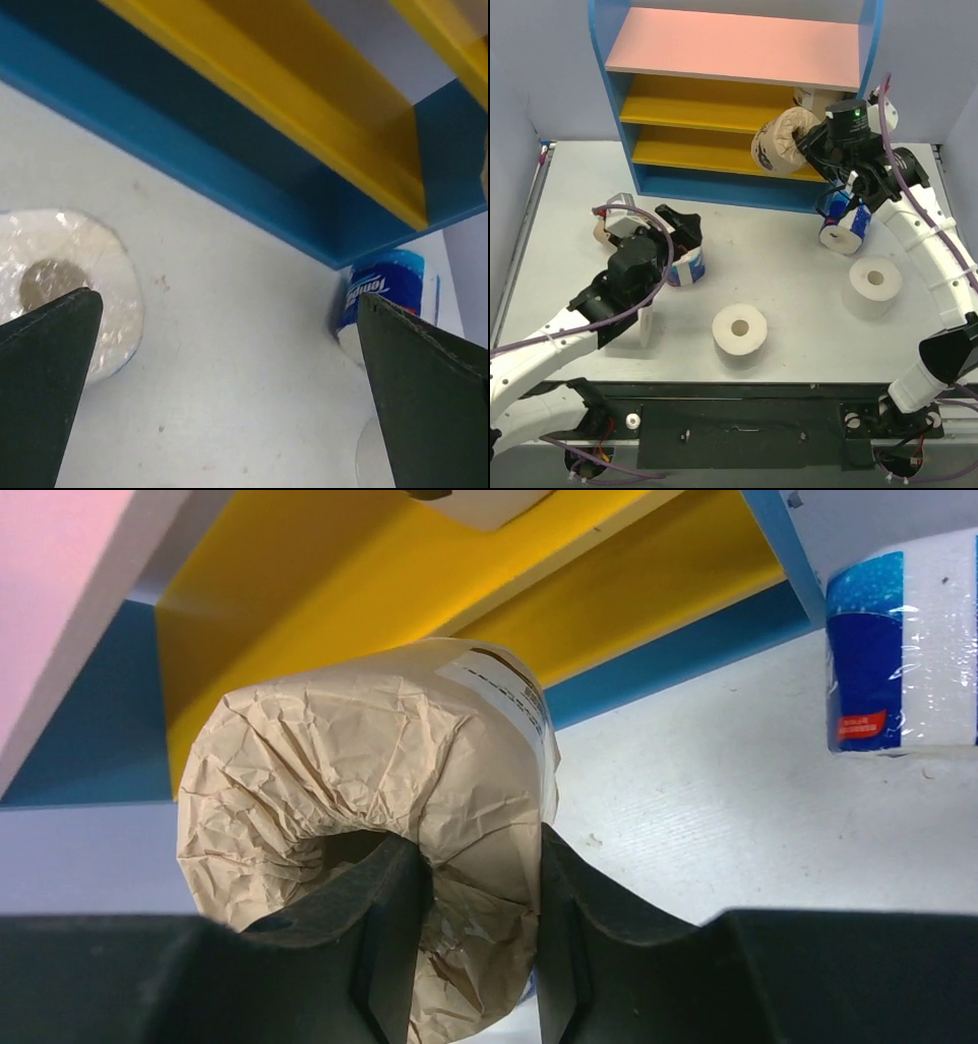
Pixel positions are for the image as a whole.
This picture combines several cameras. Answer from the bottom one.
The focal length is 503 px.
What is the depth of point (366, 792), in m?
0.113
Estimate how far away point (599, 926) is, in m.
0.070
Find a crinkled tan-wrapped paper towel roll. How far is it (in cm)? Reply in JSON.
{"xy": [359, 756], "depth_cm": 11.3}
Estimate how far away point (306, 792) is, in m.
0.119
